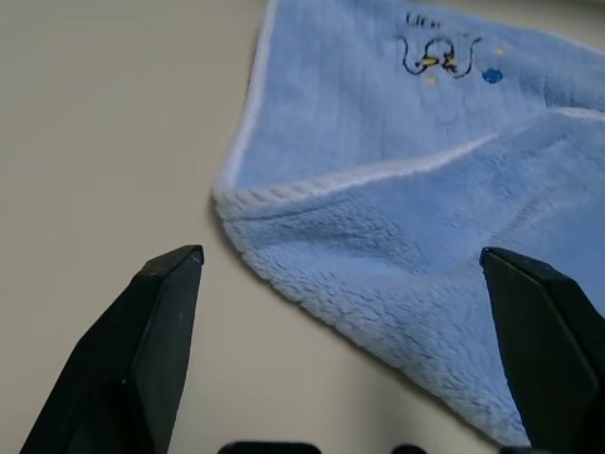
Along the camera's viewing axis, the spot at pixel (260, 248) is 21.1 centimetres out.
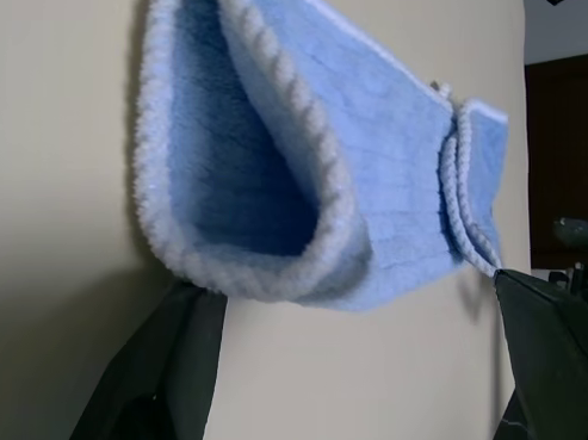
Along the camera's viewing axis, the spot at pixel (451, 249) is 24.2 centimetres out.
